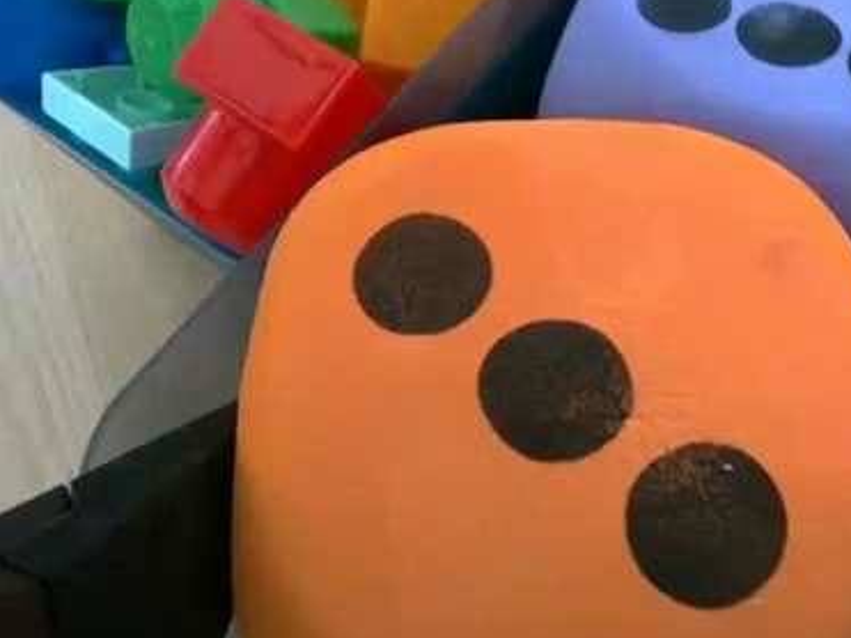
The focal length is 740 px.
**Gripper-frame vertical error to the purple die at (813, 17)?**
5.6 cm up

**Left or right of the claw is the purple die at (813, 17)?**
right

